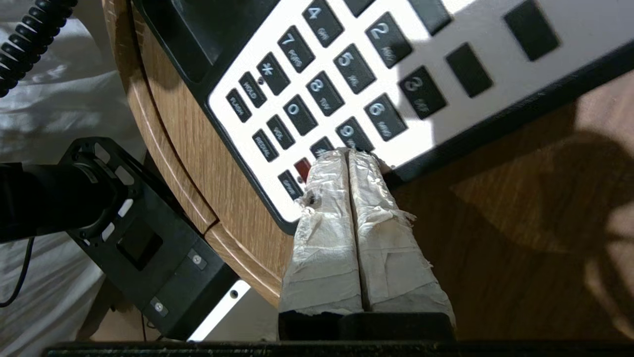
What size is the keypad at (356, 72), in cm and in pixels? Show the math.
True size ≈ 1.4 cm
Opposite edges: (343, 51), (365, 87)
Size in the image = √((365 - 343)² + (87 - 51)²) = 42 px
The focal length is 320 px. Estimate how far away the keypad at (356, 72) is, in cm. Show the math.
Distance from the camera = focal length × true size / size in the image = 320 × 1.4 / 42 = 10.7 cm
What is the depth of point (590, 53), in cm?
7.8
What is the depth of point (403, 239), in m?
0.086
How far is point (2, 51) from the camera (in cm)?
17.6
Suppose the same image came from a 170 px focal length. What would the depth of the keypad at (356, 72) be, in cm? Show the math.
Distance from the camera = focal length × true size / size in the image = 170 × 1.4 / 42 = 5.7 cm
